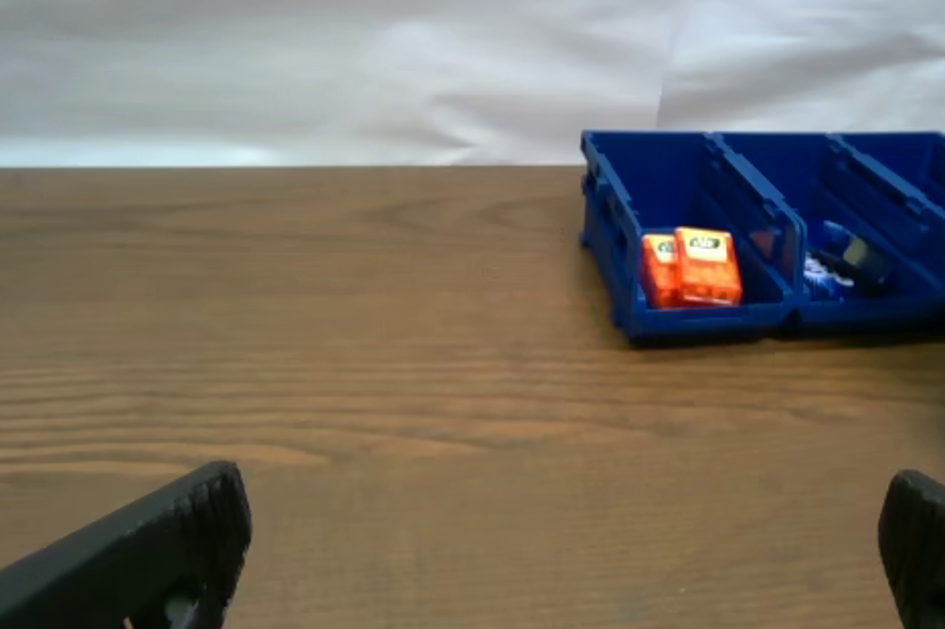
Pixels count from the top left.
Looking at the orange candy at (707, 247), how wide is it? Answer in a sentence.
I'd say 3.5 cm.
